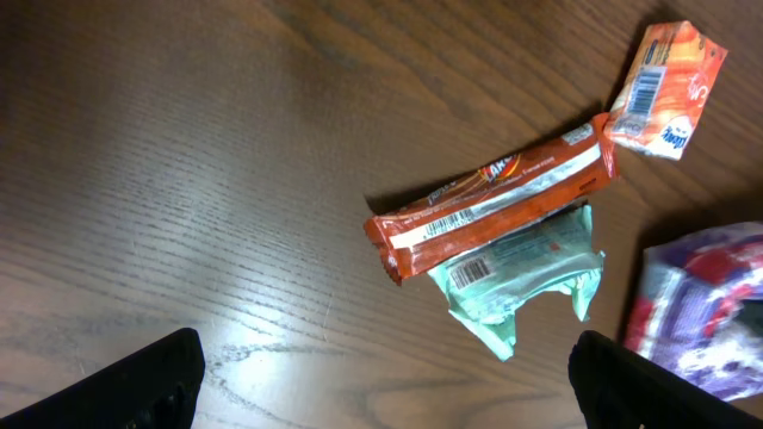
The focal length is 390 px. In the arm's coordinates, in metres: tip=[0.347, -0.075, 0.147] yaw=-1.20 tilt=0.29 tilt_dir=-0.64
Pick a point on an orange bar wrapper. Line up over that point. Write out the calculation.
Orange bar wrapper: at (661, 100)
Spot straight below the gripper: (320, 196)
Offset right in the picture ≈ 0.201 m
Offset up in the picture ≈ 0.059 m
Picture right, in the arm's axes = (cos(yaw), sin(yaw)) = (cos(-1.20), sin(-1.20)) = (0.362, -0.932)
Picture up, in the arm's axes = (-sin(yaw), cos(yaw)) = (0.932, 0.362)
Move = offset right · picture right + offset up · picture up = 0.201 · (0.362, -0.932) + 0.059 · (0.932, 0.362) = (0.128, -0.166) m
New position = tip + move = (0.347, -0.075) + (0.128, -0.166) = (0.475, -0.241) m
Length of the move = √(0.128² + (-0.166)²) = 0.210 m
Lined up before the move (within 0.02 m)? 0.210 ≥ 0.02, so no
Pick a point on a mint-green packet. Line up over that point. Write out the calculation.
Mint-green packet: at (541, 260)
Spot straight below the gripper: (320, 196)
Offset right in the picture ≈ 0.133 m
Offset up in the picture ≈ -0.039 m
Picture right, in the arm's axes = (cos(yaw), sin(yaw)) = (cos(-1.20), sin(-1.20)) = (0.362, -0.932)
Picture up, in the arm's axes = (-sin(yaw), cos(yaw)) = (0.932, 0.362)
Move = offset right · picture right + offset up · picture up = 0.133 · (0.362, -0.932) + (-0.039) · (0.932, 0.362) = (0.012, -0.138) m
New position = tip + move = (0.347, -0.075) + (0.012, -0.138) = (0.359, -0.213) m
Length of the move = √(0.012² + (-0.138)²) = 0.139 m
Lined up before the move (within 0.02 m)? 0.139 ≥ 0.02, so no
